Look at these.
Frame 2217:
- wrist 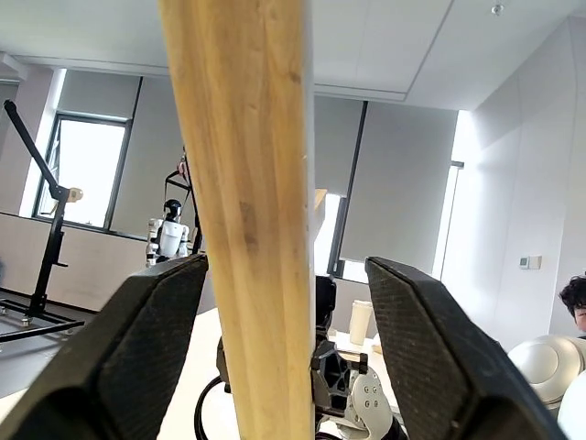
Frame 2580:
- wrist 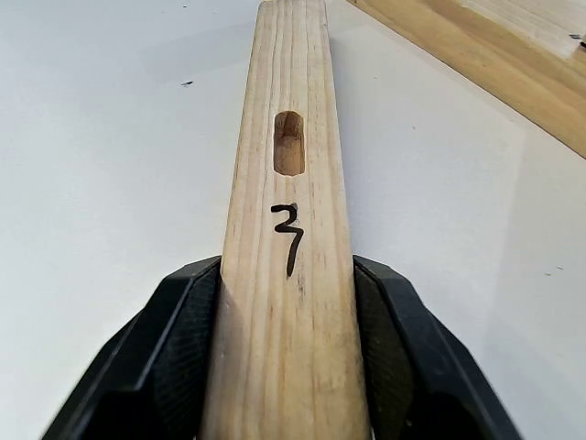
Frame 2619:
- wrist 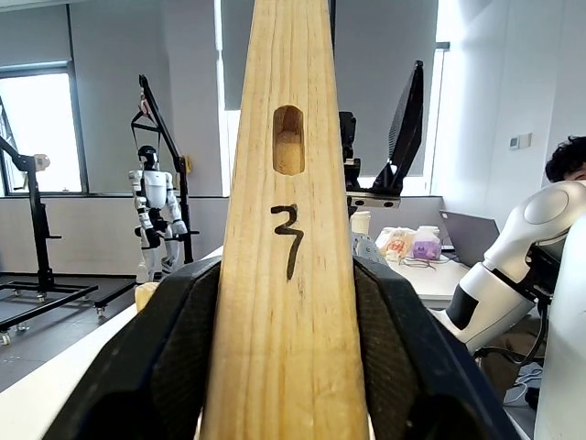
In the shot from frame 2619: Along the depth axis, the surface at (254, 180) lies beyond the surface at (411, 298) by 2.6 cm.
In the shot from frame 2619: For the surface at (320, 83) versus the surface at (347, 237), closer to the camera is the surface at (347, 237).
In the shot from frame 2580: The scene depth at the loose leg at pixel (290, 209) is 9.5 cm.
